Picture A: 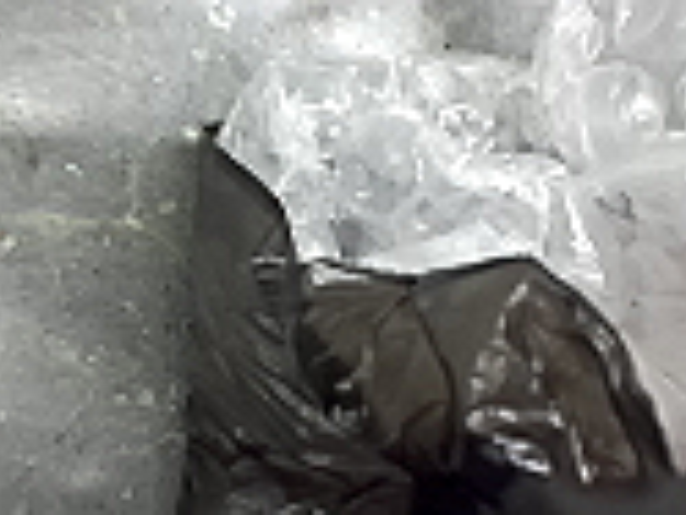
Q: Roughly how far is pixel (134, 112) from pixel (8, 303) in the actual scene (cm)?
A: 6.9 centimeters
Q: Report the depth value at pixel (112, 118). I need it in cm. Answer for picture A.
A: 15.8 centimeters
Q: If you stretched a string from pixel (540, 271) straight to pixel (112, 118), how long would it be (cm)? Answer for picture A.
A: 13.4 centimeters
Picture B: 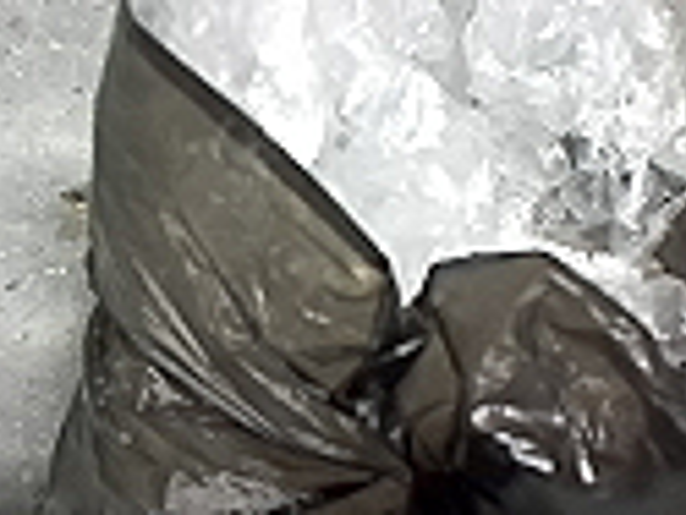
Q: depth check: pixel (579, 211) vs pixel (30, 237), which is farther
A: pixel (30, 237)
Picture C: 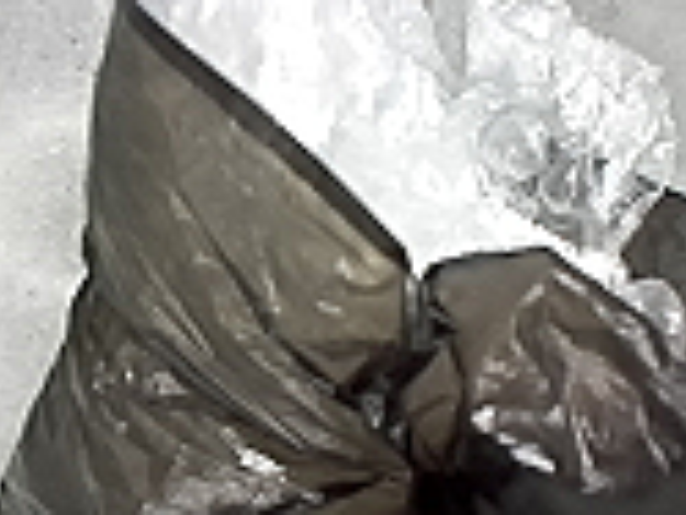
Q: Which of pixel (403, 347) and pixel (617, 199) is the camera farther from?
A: pixel (617, 199)
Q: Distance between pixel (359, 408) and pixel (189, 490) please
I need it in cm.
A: 4.9 centimeters
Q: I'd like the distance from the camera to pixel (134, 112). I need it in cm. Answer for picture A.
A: 16.0 centimeters
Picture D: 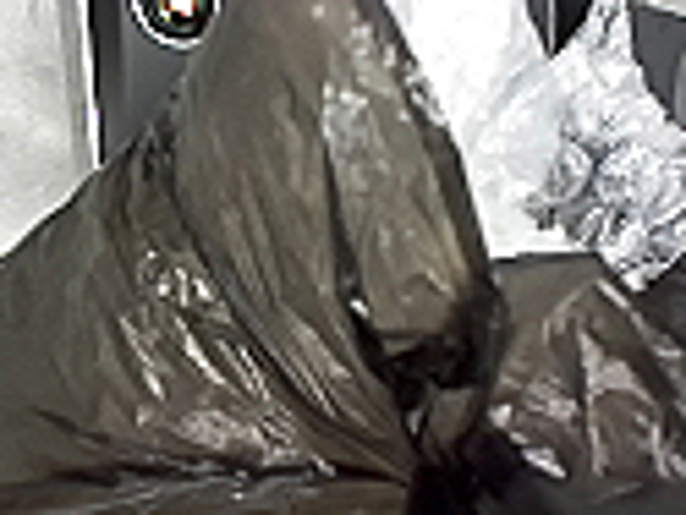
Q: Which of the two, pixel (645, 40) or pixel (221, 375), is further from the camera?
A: pixel (645, 40)
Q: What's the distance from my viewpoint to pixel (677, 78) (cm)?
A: 51.9 centimeters
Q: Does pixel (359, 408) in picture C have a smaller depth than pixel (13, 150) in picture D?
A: yes
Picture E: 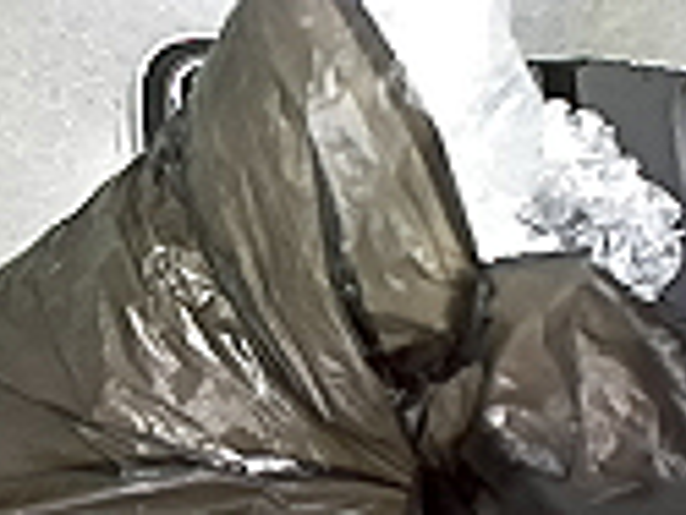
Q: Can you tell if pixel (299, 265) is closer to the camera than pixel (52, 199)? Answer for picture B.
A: yes
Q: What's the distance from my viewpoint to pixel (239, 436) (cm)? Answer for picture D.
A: 12.9 centimeters
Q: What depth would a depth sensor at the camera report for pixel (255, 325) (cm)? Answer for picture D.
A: 12.9 centimeters
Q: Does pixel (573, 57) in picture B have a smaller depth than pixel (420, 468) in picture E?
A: no
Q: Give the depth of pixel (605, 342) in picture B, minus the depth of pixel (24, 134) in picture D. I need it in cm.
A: -49.7 centimeters
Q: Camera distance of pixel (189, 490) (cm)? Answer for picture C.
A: 13.0 centimeters
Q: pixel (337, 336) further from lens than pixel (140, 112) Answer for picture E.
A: no
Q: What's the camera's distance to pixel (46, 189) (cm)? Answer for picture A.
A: 15.4 centimeters
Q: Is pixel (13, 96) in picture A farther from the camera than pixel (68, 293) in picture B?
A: no
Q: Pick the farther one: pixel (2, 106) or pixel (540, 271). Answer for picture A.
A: pixel (2, 106)
